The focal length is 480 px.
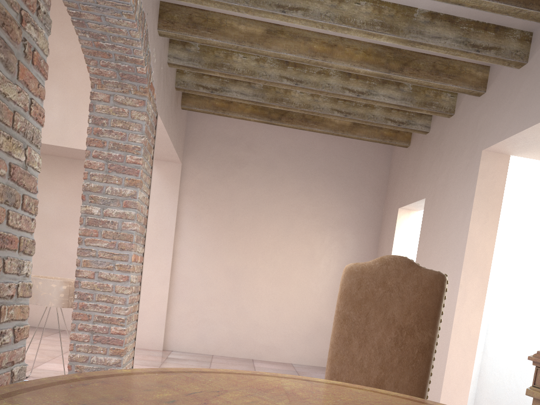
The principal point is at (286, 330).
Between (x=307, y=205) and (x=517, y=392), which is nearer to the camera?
(x=307, y=205)

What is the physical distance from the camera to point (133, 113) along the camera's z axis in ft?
11.1

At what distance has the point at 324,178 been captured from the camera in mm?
5895

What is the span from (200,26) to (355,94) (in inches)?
55.7

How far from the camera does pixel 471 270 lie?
12.5 ft

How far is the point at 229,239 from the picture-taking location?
19.2ft

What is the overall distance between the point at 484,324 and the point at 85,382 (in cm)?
859

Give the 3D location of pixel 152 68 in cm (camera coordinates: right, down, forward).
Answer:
(-96, -187, 342)

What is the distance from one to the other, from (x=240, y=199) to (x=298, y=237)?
2.78 feet

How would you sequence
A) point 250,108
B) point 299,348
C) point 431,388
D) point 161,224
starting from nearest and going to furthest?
point 431,388 → point 250,108 → point 161,224 → point 299,348

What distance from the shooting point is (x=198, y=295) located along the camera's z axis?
589 cm

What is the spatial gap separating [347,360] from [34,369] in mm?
3177

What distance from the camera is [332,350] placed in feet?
7.29

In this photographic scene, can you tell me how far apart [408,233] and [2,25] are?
15.5 ft

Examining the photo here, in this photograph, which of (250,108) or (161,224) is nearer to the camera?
(250,108)

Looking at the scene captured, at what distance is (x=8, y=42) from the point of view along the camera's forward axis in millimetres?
1427

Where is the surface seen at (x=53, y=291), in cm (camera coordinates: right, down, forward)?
(-173, -28, 355)

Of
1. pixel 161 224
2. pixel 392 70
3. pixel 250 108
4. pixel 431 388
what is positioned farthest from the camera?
pixel 161 224

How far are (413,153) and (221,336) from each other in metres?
3.07

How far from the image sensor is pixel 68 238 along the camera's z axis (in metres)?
6.29

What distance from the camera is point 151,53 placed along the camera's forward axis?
10.9ft

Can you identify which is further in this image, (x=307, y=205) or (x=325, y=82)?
(x=307, y=205)

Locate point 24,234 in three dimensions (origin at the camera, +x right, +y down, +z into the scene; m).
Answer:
(-0.92, -0.34, 1.69)
